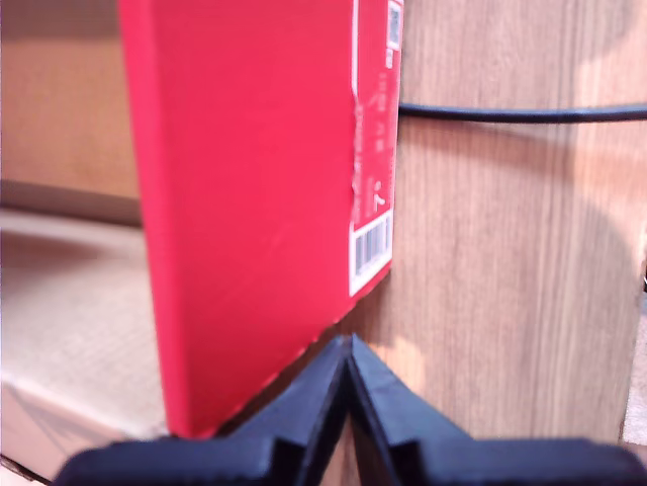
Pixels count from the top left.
Question: is the camera less than 0.059 m away from the point at (366, 90)
Answer yes or no.
Answer: no

Question: is the camera less than 0.2 m away from the shoebox at (264, 203)
Answer yes or no.
Answer: yes

Question: is the camera less than 0.2 m away from the point at (486, 275)
Answer yes or no.
Answer: yes

Question: is the camera less than 0.3 m away from the point at (428, 108)
Answer yes or no.
Answer: yes

Question: is the camera less than 0.08 m away from the point at (274, 363)
Answer yes or no.
Answer: no

Question: is the camera less than 0.1 m away from the point at (617, 287)
Answer yes or no.
Answer: no

